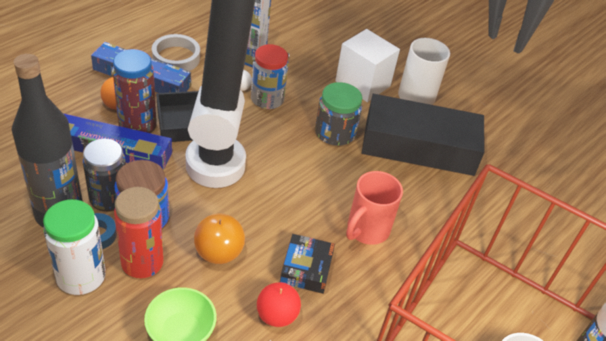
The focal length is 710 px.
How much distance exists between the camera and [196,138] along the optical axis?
1.12 meters

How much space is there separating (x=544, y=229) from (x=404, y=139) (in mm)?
282

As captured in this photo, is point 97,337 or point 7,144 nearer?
point 97,337

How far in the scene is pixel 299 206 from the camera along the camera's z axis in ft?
3.90

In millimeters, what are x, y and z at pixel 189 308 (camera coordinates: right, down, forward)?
(-164, 199, 1025)

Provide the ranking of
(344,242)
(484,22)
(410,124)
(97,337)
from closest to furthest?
(97,337) < (344,242) < (410,124) < (484,22)

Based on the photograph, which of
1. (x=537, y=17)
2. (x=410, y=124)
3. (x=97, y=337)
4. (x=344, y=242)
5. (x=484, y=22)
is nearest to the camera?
(x=537, y=17)

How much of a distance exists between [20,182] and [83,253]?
0.898 feet

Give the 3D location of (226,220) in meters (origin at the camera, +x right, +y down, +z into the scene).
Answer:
(-0.115, 0.075, 1.063)

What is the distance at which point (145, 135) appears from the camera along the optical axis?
3.973ft

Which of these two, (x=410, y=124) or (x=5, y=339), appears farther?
(x=410, y=124)

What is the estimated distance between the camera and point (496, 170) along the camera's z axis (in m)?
1.03

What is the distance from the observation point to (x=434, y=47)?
1372mm

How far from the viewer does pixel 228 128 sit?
1.10m

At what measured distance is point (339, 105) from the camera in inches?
48.48

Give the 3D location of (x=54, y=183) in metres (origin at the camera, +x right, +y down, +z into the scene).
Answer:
(-0.359, 0.019, 1.029)

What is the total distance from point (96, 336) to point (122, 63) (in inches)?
17.45

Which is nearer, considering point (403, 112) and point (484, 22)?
point (403, 112)

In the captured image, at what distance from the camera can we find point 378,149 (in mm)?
1274

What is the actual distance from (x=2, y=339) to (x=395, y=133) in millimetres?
700

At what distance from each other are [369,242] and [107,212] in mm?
422

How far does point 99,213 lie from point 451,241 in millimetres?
547

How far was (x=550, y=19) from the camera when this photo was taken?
1664 mm
